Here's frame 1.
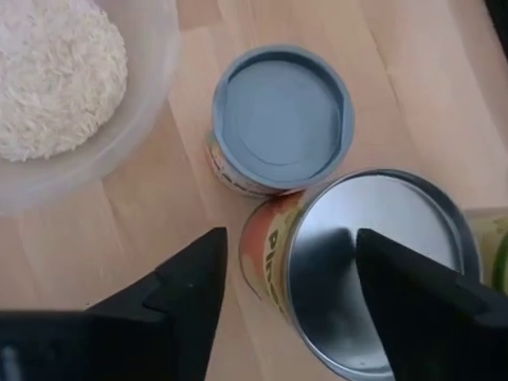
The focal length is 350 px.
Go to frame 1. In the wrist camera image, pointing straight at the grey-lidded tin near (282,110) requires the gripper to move up.
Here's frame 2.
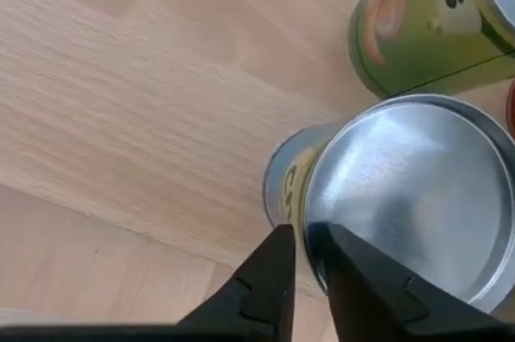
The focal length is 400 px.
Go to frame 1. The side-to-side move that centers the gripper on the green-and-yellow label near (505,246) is 8.1 centimeters to the right.
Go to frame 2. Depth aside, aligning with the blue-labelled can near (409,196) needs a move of 2.8 centimeters to the right and 1.2 centimeters up.
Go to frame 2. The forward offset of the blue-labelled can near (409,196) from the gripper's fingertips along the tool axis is 0.9 centimeters.
